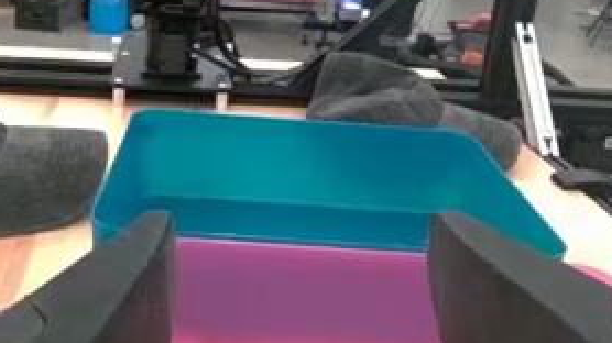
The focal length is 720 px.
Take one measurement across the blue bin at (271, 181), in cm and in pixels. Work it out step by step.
Real size ≈ 26.0 cm
Edges: (110, 175), (517, 189)
Size in the image = √((517 − 110)² + (189 − 175)²) = 407 px
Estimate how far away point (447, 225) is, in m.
0.100
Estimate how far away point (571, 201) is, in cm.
62.0
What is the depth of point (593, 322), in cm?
6.9
